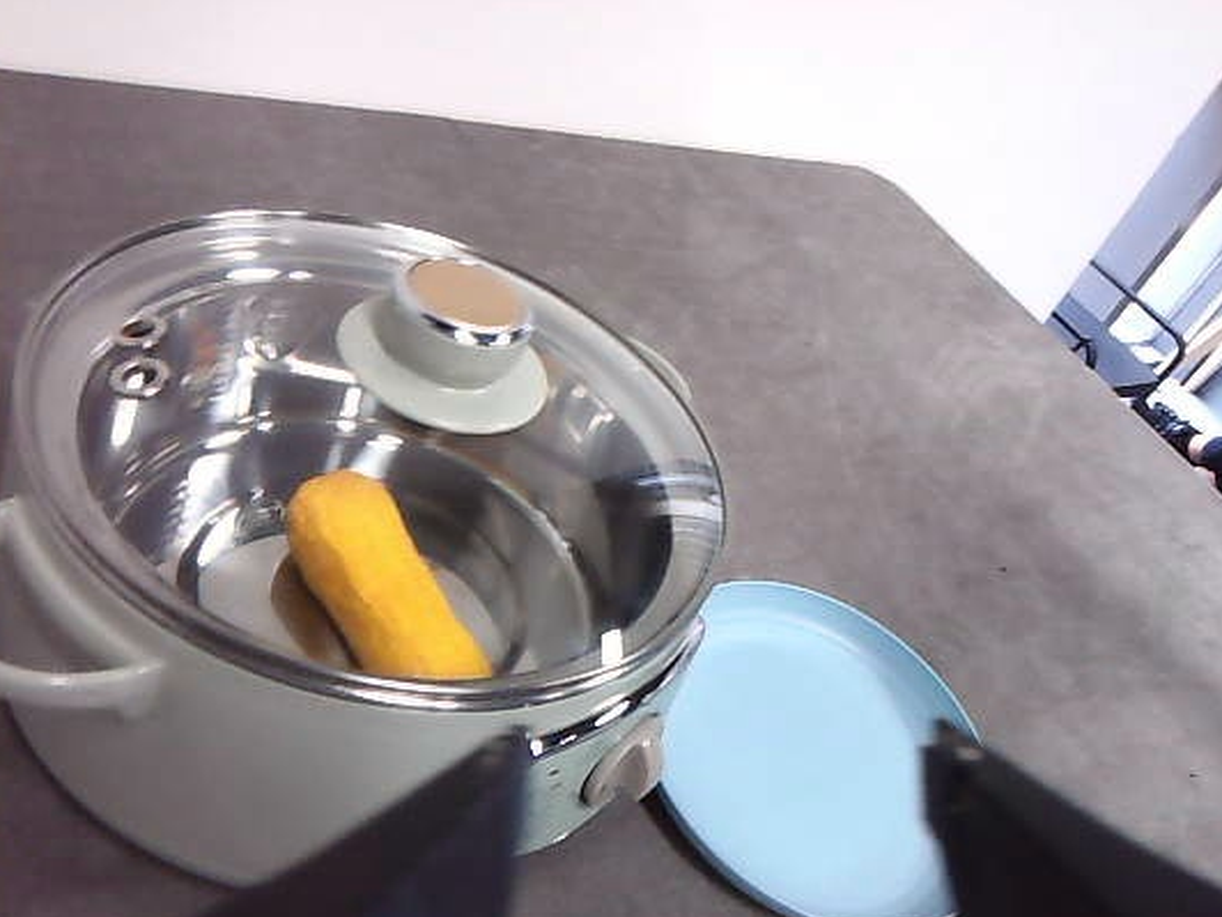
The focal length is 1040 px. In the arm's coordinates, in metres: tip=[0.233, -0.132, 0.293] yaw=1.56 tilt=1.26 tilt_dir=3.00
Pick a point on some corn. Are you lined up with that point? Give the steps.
Corn: at (384, 575)
Spot straight below the gripper: below the picture
Gap right in the picture ~ -0.060 m
Gap up in the picture ~ 0.202 m
Picture right, in the arm's axes = (cos(yaw), sin(yaw)) = (cos(1.56), sin(1.56)) = (0.011, 1.000)
Picture up, in the arm's axes = (-sin(yaw), cos(yaw)) = (-1.000, 0.011)
Move = gap right * picture right + gap up * picture up = -0.060 * (0.011, 1.000) + 0.202 * (-1.000, 0.011) = (-0.203, -0.058) m
Target = tip + move = (0.233, -0.132) + (-0.203, -0.058) = (0.030, -0.190) m
Distance to move = sqrt((-0.203)**2 + (-0.058)**2) = 0.211 m
Lined up (within 0.02 m)? 0.211 >= 0.02, so no
